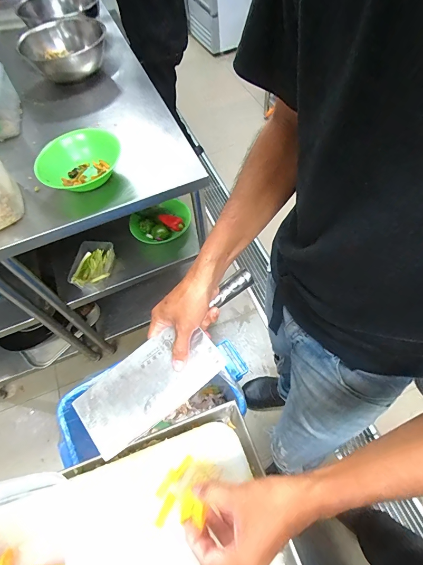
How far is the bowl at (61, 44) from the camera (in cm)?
106.2
